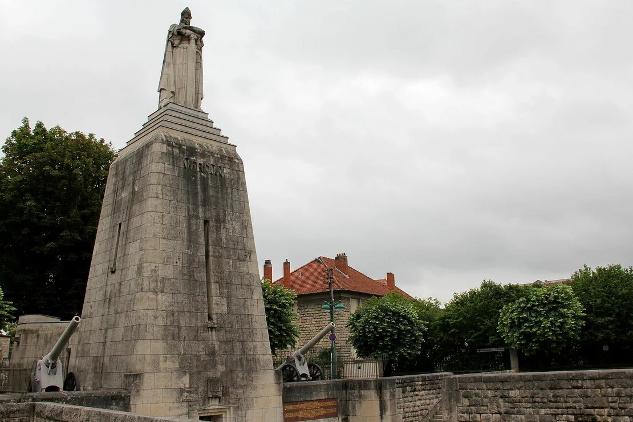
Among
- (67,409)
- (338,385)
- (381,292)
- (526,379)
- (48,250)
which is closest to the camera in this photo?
(67,409)

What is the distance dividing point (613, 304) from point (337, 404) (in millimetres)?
19141

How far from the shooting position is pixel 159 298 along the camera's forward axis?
12.3 metres

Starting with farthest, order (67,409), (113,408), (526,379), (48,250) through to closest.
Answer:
(48,250), (526,379), (113,408), (67,409)

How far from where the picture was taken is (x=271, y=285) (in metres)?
28.2

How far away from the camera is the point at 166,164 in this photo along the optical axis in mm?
13420

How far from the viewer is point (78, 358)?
13672 mm

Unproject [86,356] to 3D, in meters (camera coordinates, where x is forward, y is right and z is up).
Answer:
(13.37, -5.86, -3.69)

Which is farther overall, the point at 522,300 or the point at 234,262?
the point at 522,300

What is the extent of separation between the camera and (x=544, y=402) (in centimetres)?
1321

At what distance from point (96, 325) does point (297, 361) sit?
7.46 meters

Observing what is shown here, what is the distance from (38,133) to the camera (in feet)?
94.1

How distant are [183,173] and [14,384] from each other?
6.61 meters

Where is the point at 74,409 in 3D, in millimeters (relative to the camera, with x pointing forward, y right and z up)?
(7876, -3621, -2980)

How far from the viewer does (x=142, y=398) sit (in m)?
11.4

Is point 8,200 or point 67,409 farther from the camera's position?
point 8,200

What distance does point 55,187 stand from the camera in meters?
26.1

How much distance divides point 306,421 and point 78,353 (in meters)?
6.51

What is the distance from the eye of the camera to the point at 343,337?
38824 mm

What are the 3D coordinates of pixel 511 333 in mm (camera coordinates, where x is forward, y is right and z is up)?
(28533, 10409, -6544)

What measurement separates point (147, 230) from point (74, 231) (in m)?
14.9

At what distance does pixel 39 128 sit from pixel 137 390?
22543 mm
